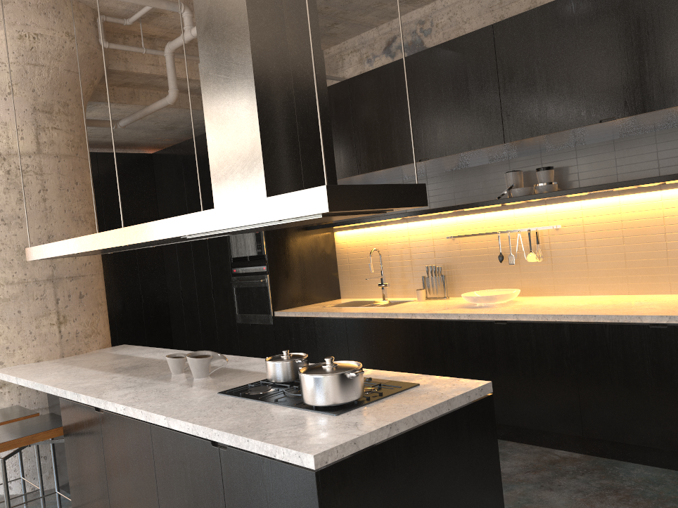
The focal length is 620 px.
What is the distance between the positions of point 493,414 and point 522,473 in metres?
1.68

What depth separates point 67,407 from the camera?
3412 mm

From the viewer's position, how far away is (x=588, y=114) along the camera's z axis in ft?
13.1

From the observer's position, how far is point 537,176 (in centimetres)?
515

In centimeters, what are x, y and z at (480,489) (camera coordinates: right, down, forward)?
(57, 95, 251)

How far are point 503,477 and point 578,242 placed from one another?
213 centimetres

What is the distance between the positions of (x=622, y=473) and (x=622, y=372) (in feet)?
2.03

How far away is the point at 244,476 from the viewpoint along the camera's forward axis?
7.24 ft

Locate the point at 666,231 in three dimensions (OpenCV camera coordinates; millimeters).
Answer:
(2435, -167, 4657)

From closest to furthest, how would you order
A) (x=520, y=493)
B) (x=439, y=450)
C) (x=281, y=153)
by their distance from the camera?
(x=439, y=450), (x=281, y=153), (x=520, y=493)

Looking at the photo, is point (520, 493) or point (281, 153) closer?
point (281, 153)

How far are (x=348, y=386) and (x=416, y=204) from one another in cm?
76

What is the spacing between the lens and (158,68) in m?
5.75

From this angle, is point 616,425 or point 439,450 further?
point 616,425

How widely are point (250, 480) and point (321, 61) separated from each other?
1719 mm

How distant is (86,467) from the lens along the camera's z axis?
3282 mm

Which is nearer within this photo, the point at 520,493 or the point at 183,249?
the point at 520,493

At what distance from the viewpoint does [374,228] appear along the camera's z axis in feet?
22.2

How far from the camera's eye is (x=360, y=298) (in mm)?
7017

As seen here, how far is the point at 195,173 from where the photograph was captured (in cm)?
737

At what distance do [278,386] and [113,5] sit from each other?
360 cm

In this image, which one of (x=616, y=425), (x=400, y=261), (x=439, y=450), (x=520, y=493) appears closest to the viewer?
(x=439, y=450)

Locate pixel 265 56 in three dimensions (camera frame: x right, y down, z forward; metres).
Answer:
(-0.29, -0.79, 2.48)
